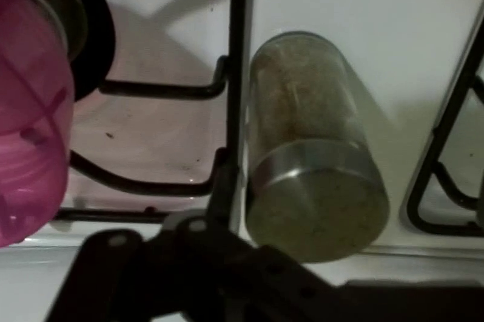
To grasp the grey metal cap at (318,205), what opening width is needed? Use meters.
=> 0.042
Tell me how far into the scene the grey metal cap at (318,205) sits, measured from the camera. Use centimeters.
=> 13.4
